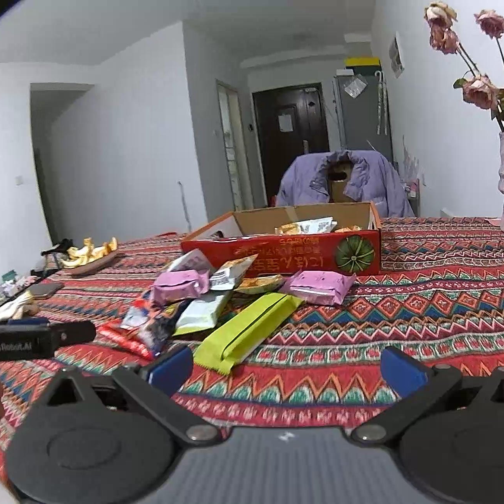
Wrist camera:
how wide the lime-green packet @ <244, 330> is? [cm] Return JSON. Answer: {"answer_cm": 4}
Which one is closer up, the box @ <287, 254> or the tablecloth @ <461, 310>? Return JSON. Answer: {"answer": "tablecloth"}
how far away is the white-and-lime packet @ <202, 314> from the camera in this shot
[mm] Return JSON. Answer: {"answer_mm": 336}
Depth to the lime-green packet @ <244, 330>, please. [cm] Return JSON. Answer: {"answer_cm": 29}
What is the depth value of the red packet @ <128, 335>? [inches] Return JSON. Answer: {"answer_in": 12}
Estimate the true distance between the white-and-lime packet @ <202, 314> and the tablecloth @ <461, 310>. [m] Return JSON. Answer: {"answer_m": 0.31}
